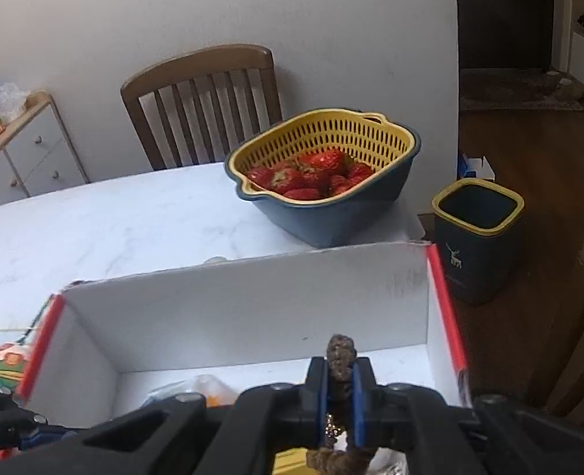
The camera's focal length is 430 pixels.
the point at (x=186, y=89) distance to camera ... 120.5 cm.
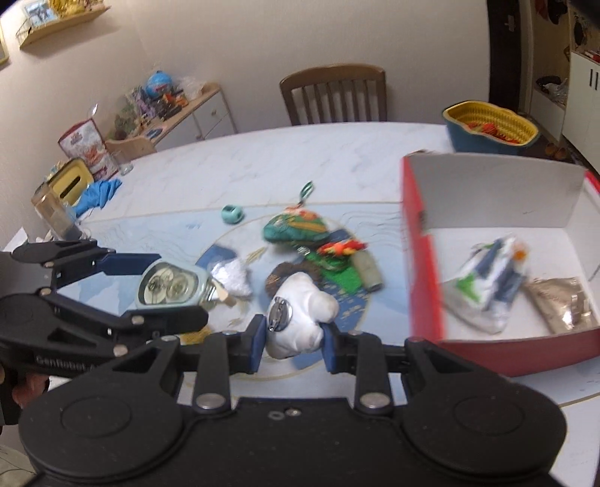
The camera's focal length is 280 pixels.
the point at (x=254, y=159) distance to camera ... 56.5 cm.
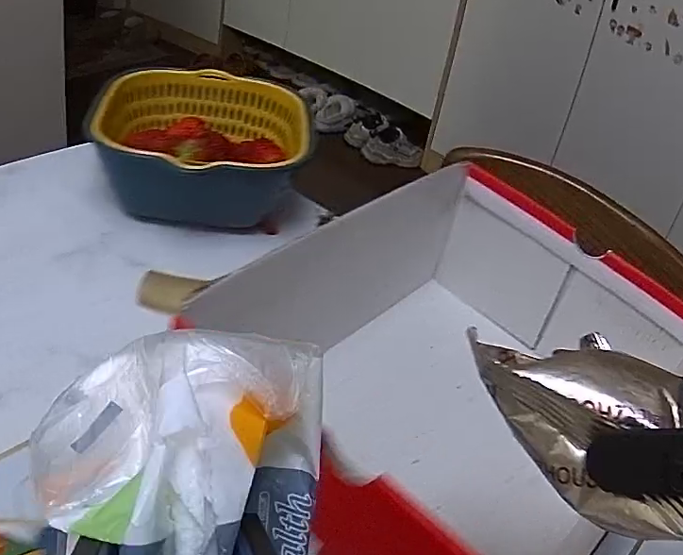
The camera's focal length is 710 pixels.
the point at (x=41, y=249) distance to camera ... 50.5 cm.
